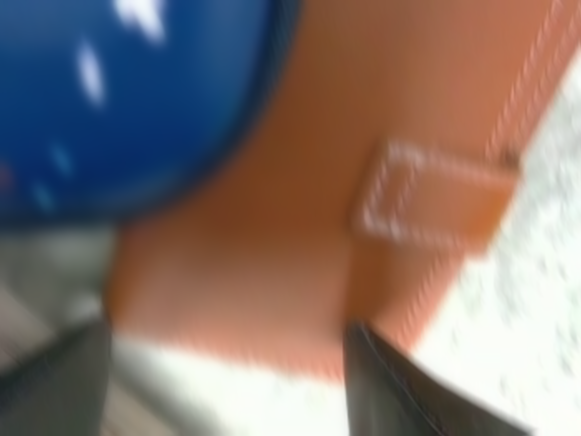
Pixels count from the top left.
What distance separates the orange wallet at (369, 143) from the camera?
132 millimetres
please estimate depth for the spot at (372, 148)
133 millimetres
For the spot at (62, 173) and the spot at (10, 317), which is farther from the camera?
The spot at (10, 317)
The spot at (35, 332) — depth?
149 millimetres
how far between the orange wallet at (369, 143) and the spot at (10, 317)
89 millimetres
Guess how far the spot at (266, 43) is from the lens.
99 millimetres
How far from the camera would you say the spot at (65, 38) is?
91 millimetres
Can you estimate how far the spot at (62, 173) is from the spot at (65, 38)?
20 millimetres
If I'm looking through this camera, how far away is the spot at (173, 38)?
95 millimetres
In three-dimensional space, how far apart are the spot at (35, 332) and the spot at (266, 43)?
92 millimetres
